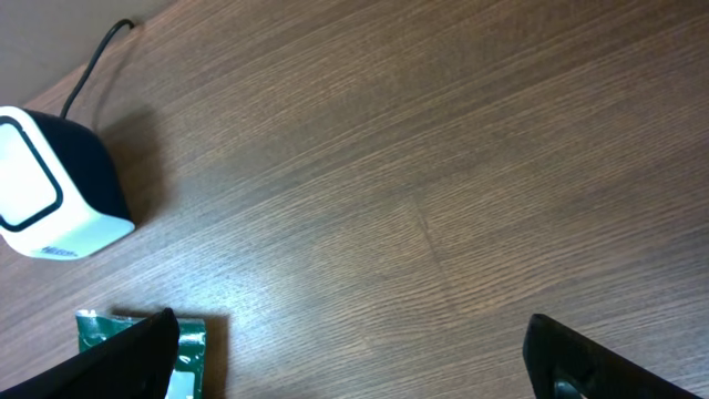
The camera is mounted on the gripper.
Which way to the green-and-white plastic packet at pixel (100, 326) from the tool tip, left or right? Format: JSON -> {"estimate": "left"}
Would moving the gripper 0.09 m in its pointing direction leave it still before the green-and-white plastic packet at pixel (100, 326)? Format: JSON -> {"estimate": true}
